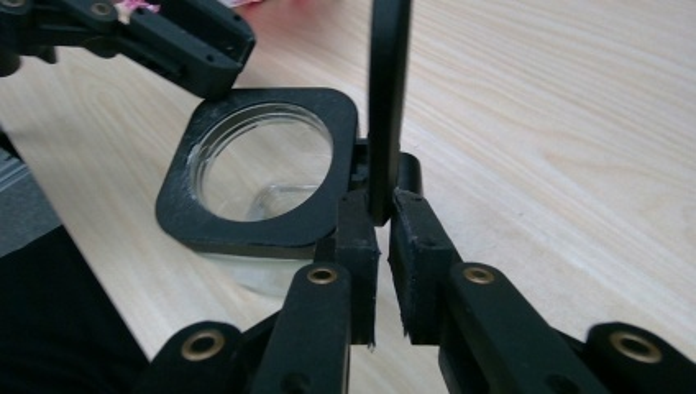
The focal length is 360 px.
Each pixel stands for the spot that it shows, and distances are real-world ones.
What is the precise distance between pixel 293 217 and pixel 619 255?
0.178 metres

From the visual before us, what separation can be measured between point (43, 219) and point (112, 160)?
1.008 m

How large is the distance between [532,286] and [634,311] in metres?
0.047

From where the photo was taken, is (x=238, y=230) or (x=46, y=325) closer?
(x=238, y=230)

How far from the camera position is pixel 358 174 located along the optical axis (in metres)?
0.122

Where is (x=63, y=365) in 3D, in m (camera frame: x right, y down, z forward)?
(-0.219, 0.130, 0.273)

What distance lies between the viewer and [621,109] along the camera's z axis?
9.19 inches

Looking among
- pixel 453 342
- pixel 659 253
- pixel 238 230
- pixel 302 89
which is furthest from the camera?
pixel 659 253

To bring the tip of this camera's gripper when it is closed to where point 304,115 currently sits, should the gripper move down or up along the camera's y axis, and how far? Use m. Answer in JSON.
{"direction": "up", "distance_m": 0.041}

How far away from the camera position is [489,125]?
23.7 cm

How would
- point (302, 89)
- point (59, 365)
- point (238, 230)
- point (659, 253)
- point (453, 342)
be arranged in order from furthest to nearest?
point (59, 365) > point (659, 253) > point (302, 89) > point (238, 230) > point (453, 342)

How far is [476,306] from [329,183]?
6.9 centimetres

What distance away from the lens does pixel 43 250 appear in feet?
1.083

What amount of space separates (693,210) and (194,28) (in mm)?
273

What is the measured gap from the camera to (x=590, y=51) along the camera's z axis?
0.261 metres

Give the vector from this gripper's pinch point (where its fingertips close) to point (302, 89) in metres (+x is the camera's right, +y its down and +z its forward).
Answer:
(-0.028, -0.053, 0.042)

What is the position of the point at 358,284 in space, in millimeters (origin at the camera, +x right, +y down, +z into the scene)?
(2, 19, 75)

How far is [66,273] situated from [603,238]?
1.331ft

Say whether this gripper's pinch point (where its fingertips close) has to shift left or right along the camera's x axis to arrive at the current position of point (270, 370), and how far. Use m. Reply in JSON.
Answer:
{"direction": "left", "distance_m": 0.019}

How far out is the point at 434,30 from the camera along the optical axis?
28.8 centimetres

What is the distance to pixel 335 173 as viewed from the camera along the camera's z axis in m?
0.120

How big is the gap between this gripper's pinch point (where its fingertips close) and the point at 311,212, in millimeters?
22

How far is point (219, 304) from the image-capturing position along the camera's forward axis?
0.647ft

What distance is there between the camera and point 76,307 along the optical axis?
293mm

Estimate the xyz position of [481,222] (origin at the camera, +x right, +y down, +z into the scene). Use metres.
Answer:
(0.077, 0.015, 0.205)

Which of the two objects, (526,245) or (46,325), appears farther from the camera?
(46,325)

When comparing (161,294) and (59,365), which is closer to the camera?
(161,294)
